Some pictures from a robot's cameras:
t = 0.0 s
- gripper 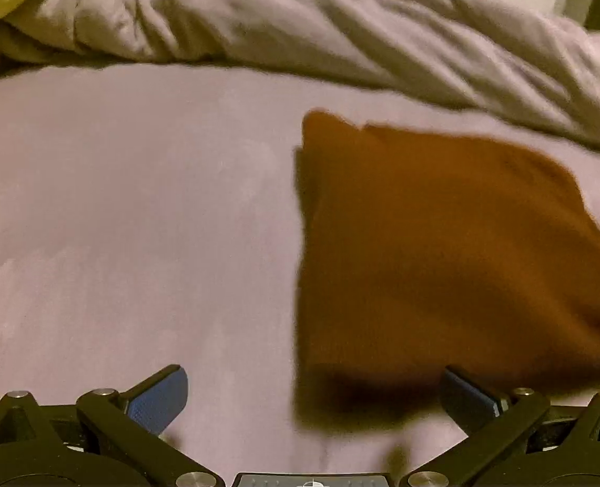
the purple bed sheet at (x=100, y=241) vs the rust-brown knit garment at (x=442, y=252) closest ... rust-brown knit garment
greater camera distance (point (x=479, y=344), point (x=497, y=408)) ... point (x=479, y=344)
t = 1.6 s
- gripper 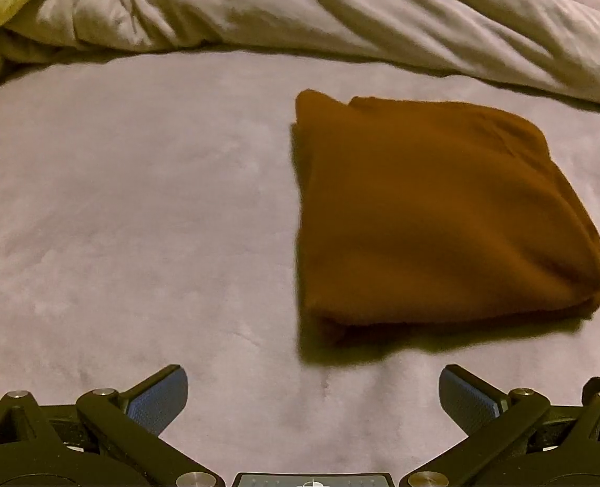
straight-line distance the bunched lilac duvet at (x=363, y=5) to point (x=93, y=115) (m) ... 0.370
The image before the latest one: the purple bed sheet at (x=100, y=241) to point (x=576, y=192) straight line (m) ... 0.358
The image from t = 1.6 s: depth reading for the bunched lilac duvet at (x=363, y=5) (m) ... 0.446
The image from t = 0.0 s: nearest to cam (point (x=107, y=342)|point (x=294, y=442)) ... point (x=294, y=442)
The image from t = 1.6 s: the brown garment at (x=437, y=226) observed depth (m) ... 0.228
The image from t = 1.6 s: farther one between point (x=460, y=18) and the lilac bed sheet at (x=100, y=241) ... point (x=460, y=18)
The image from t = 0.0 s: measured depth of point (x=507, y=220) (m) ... 0.212
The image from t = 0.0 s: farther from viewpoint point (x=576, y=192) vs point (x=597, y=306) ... point (x=576, y=192)
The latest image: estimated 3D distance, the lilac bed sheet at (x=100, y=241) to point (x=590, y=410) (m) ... 0.326
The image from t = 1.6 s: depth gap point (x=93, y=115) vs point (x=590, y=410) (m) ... 0.352
